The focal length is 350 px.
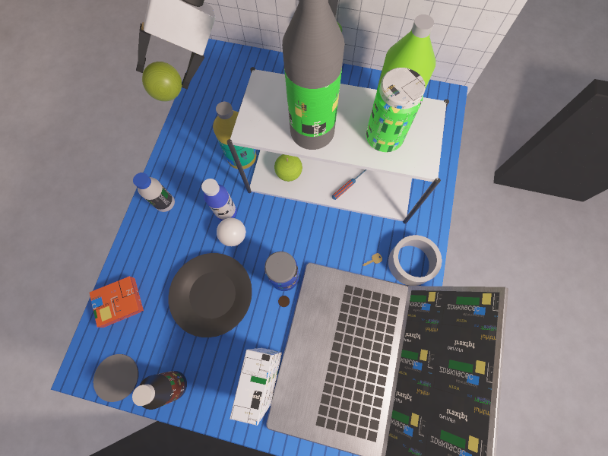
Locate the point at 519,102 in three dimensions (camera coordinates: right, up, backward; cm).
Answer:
(120.3, 70.2, -197.0)

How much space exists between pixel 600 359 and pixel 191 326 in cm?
179.2

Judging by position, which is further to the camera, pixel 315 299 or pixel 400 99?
pixel 315 299

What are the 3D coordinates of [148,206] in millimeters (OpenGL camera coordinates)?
(-350, 49, -794)

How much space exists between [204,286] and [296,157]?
33.3 centimetres

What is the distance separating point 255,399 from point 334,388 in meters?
0.206

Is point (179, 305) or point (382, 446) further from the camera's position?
point (179, 305)

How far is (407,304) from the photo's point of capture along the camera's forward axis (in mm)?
701

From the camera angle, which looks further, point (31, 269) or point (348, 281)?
point (31, 269)

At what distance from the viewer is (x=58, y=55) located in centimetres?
213.1

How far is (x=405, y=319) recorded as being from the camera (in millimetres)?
692

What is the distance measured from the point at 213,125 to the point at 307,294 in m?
0.387

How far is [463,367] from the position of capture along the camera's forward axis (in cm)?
56.1

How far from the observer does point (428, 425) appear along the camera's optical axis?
22.59 inches

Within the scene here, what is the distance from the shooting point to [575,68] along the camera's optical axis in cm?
203.3

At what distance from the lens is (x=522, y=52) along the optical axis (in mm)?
2076

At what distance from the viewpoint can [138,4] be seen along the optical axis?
2244 millimetres
